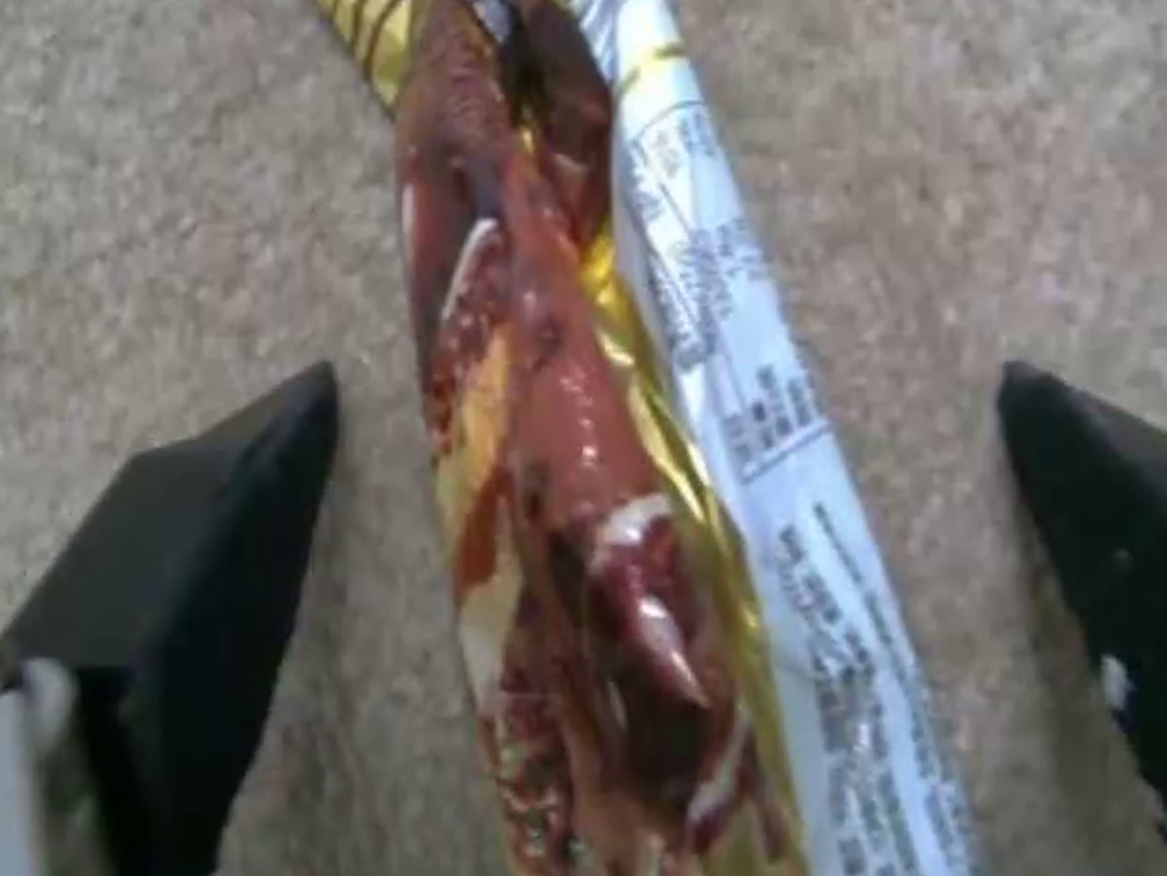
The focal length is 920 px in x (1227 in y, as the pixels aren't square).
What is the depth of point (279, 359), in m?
0.14
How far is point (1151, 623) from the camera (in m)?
0.10
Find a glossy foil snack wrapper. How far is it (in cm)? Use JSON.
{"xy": [628, 613], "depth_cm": 9.0}
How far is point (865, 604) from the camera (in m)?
0.11
